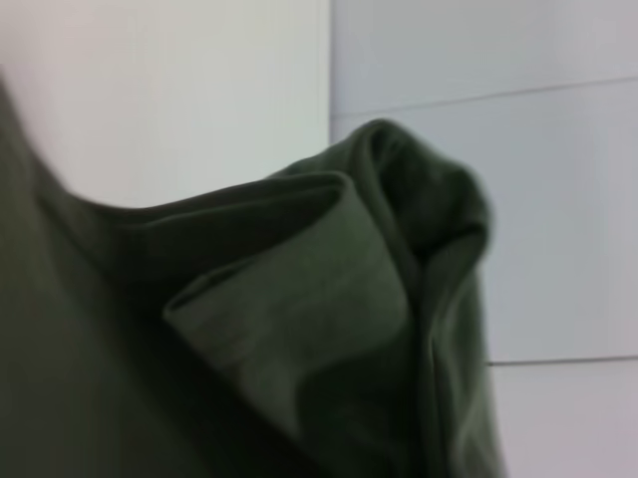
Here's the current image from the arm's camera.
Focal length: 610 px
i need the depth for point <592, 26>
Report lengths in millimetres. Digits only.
840
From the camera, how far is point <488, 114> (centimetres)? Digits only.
83.1
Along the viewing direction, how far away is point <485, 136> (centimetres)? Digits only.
82.2
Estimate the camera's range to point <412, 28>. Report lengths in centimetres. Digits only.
89.9
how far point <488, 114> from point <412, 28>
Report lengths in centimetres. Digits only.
18.2
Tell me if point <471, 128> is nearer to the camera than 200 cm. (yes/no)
yes
